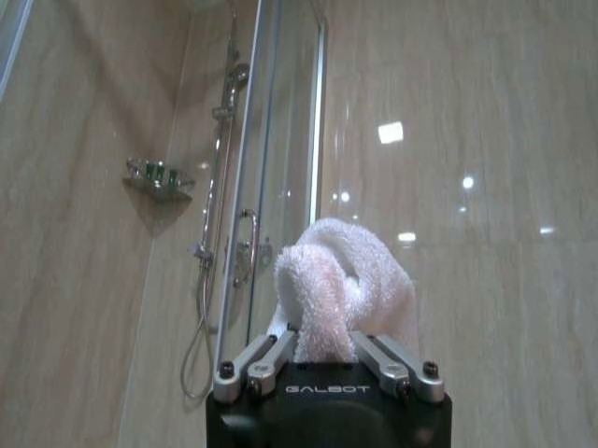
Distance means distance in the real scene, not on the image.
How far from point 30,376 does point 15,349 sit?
89 mm

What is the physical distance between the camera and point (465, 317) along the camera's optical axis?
974 mm

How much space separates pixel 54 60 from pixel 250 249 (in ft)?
3.362

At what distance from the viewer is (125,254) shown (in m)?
1.389

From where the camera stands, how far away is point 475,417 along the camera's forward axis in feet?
2.952

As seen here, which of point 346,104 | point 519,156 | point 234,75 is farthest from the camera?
point 234,75

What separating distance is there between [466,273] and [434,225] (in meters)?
0.159

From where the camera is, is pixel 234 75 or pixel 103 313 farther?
pixel 234 75

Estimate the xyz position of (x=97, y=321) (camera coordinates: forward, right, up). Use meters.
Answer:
(1.262, -0.862, -0.294)

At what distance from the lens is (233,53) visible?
162.1 cm

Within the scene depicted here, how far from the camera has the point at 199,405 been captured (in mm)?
1219

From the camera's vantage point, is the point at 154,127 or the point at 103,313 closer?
the point at 103,313

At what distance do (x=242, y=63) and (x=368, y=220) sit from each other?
94.2 cm

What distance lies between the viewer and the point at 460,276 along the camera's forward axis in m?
1.009

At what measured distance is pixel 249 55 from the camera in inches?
62.36

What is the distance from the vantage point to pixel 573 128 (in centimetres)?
99.3

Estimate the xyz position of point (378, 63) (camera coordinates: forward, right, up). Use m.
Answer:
(1.306, 0.325, 0.530)
